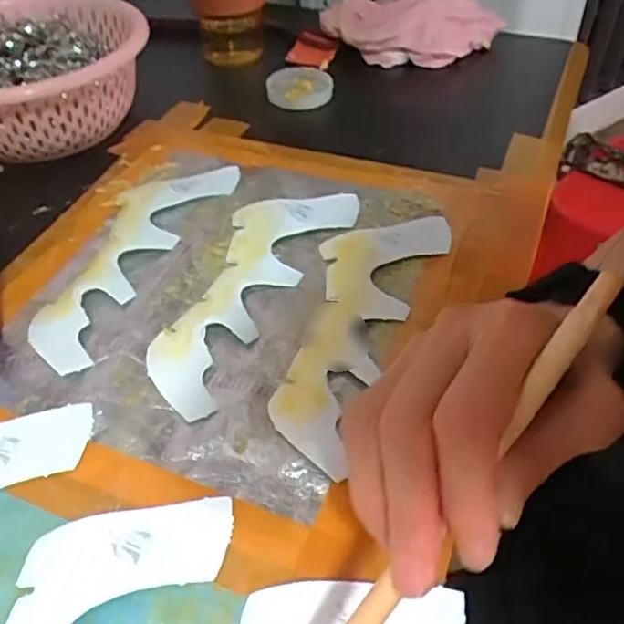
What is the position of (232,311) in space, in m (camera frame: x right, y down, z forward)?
(-0.052, 0.000, 0.395)

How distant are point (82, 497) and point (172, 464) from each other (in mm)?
47

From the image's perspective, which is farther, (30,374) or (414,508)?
(30,374)

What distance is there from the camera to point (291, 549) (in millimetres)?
294

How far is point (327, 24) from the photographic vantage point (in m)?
0.593

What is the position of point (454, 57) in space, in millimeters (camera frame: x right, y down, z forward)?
(128, -228, 546)

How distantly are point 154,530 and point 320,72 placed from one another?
1.397ft

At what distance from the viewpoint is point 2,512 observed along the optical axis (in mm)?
310

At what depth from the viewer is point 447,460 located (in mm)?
187

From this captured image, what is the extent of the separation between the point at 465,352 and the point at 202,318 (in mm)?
219

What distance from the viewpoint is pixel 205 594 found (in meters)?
0.279

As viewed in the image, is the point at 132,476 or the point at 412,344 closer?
the point at 412,344

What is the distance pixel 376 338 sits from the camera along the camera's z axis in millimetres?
386

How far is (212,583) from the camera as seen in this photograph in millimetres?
282

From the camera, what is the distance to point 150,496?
12.33 inches

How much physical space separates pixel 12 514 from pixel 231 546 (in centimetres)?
11.5

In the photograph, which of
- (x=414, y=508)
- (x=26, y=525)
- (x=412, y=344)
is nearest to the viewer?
(x=414, y=508)

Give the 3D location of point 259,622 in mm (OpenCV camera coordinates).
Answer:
(-23, 137, 269)

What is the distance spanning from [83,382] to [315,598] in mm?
186

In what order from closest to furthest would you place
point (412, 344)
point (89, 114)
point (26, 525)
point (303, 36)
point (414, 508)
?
point (414, 508) → point (412, 344) → point (26, 525) → point (89, 114) → point (303, 36)

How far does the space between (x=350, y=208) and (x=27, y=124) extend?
0.880 feet

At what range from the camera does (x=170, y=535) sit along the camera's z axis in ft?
0.960

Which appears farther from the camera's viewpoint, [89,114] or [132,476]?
[89,114]
